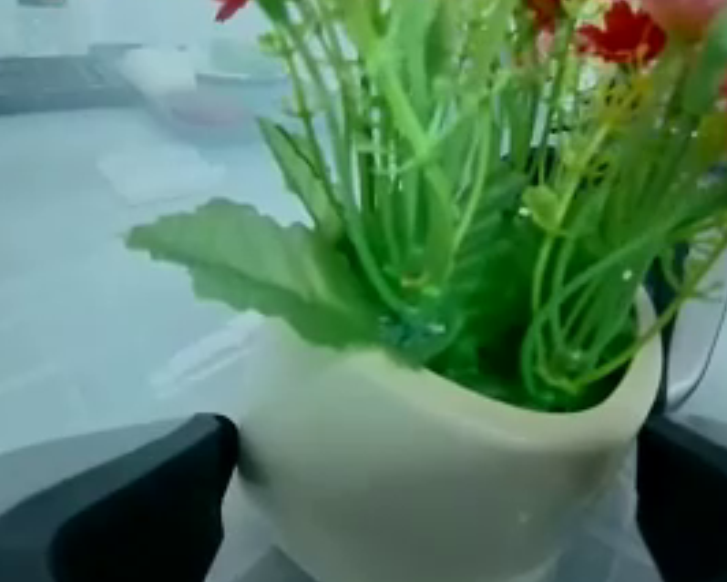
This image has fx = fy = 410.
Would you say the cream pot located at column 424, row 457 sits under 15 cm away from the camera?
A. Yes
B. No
A.

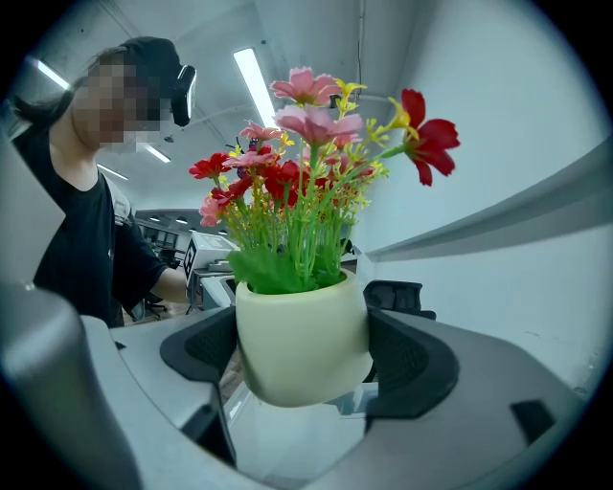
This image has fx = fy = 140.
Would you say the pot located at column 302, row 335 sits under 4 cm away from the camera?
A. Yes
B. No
B.

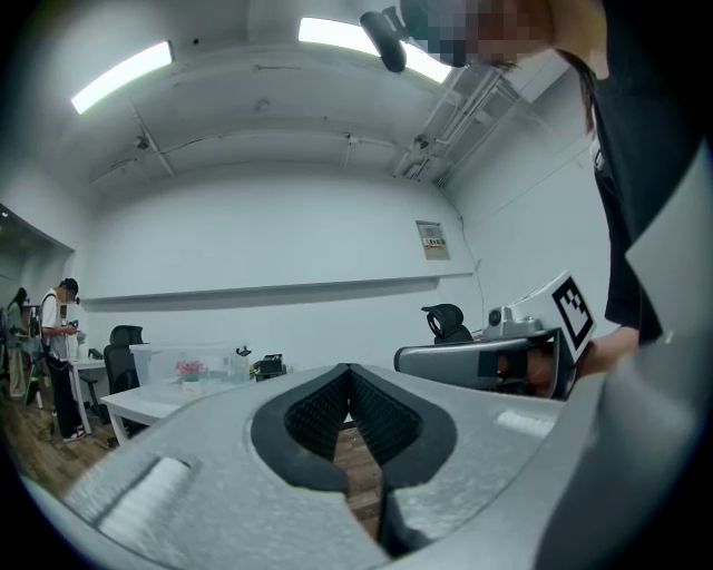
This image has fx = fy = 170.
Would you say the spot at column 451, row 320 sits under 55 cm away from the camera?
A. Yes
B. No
B.

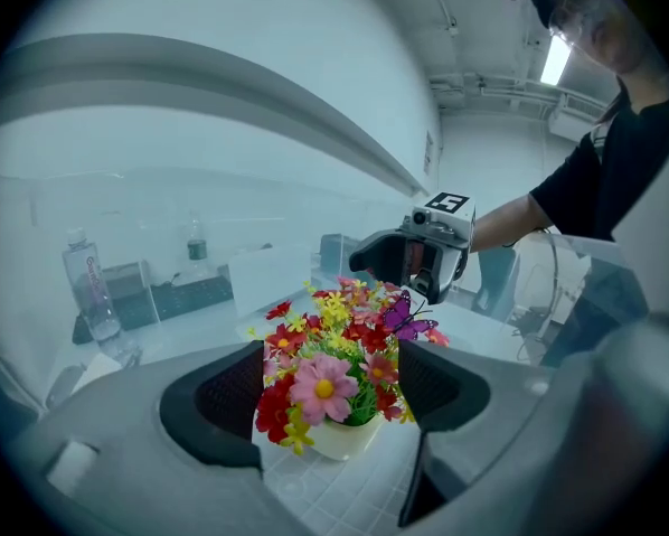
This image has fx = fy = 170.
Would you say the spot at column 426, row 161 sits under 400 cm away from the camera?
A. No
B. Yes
B.

